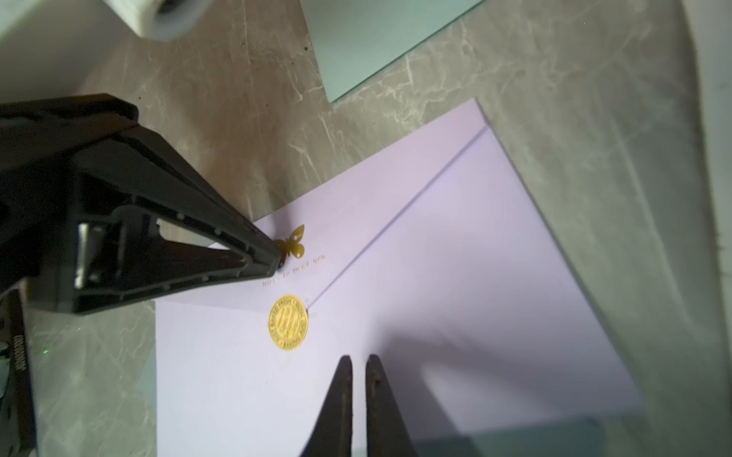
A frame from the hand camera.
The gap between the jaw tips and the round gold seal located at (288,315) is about 5 cm.
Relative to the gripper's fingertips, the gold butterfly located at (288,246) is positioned 4 cm left, 1 cm up and 6 cm forward.
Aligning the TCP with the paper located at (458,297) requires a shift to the right.
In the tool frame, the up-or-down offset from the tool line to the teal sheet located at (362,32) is 11 cm up.
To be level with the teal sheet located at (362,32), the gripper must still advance 12 cm.
